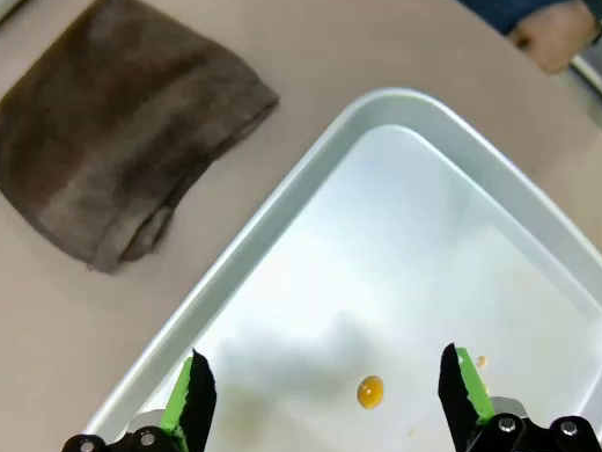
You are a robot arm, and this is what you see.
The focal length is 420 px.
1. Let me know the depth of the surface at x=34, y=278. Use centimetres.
I'd say 23.1 centimetres.
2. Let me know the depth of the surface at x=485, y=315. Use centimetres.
I'd say 25.8 centimetres.
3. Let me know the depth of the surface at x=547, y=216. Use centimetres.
I'd say 26.1 centimetres.
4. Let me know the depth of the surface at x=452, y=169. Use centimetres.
I'd say 27.4 centimetres.
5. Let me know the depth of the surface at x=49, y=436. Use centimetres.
I'd say 21.2 centimetres.
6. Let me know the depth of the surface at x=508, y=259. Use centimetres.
I'd say 26.7 centimetres.
